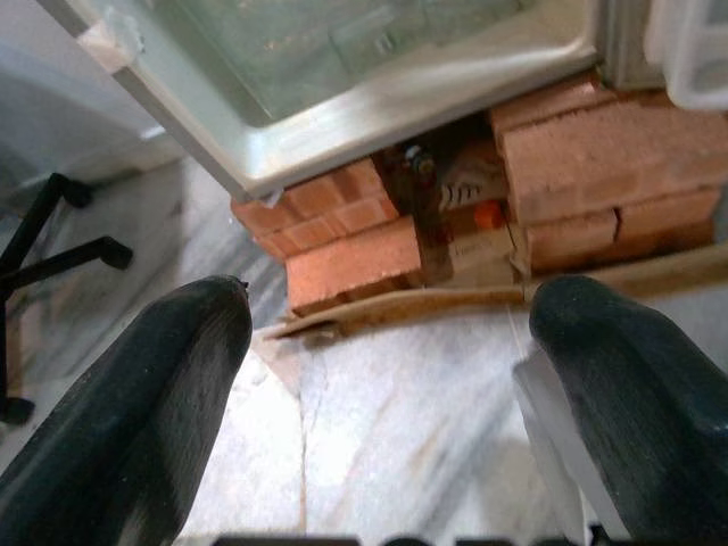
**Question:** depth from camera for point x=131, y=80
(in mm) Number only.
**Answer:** 419

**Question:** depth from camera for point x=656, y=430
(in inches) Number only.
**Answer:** 2.5

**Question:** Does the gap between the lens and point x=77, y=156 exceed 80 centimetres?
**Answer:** Yep

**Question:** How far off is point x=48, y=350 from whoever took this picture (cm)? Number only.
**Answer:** 89.6

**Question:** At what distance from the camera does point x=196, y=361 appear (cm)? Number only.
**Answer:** 7.1

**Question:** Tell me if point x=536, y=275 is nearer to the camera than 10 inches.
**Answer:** Nope

